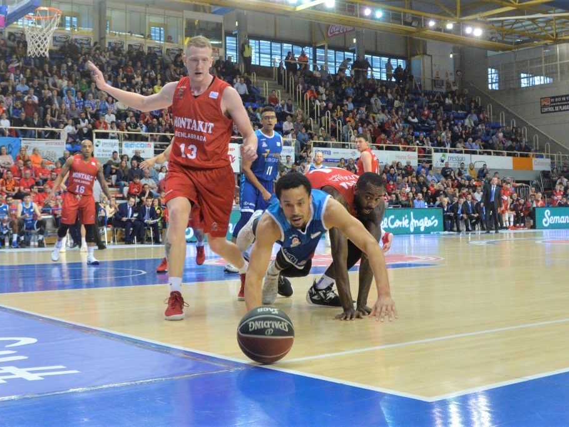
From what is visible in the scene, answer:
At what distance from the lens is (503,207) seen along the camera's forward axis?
2768 centimetres

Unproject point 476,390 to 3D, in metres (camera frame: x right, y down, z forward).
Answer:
(0.90, 0.83, 3.17)

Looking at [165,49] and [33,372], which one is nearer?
[33,372]

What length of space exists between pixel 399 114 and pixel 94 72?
29.4 metres

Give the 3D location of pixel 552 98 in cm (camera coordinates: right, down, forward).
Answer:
(1566, -672, 3952)

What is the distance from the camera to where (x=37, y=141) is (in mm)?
19705

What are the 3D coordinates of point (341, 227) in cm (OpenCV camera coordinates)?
(39, 10, 470)

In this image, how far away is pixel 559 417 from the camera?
2.71 metres

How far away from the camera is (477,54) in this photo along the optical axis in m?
43.1

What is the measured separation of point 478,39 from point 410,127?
7.38m

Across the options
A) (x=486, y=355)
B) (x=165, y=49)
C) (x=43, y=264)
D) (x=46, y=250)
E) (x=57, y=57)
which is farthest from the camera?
(x=165, y=49)

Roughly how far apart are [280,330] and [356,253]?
2615 millimetres

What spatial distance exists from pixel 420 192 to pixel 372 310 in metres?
22.9

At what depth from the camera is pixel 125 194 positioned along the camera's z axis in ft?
63.9

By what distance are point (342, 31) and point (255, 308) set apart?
32.2 metres

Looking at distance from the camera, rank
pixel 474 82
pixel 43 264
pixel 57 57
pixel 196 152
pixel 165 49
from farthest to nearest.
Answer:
pixel 474 82 > pixel 165 49 > pixel 57 57 > pixel 43 264 > pixel 196 152

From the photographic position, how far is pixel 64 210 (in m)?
11.6

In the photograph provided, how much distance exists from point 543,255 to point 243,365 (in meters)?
9.82

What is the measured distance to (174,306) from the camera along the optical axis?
5.57m

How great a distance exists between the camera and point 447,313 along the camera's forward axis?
18.8ft

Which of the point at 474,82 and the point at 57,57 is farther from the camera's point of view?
the point at 474,82

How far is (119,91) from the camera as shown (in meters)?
6.38

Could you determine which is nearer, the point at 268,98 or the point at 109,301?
the point at 109,301
